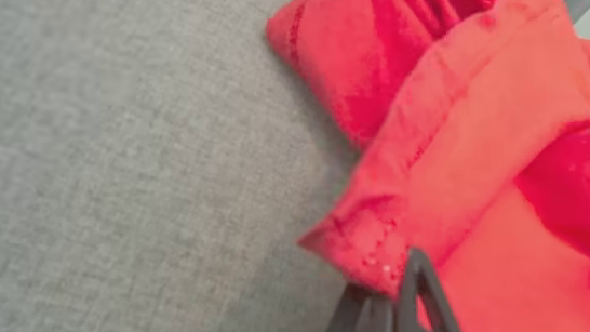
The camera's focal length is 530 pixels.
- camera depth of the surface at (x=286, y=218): 15.6 cm
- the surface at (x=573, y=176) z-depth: 18.5 cm
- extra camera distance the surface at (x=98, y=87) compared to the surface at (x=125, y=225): 2.1 cm
